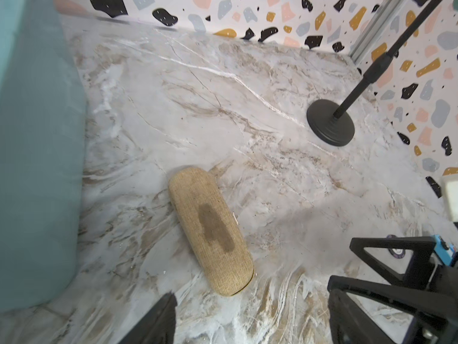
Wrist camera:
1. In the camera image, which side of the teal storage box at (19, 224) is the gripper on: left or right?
right
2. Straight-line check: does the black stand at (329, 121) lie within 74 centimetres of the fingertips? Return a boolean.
true
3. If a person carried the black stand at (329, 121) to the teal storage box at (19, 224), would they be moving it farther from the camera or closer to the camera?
closer
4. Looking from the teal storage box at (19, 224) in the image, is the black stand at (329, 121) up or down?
up
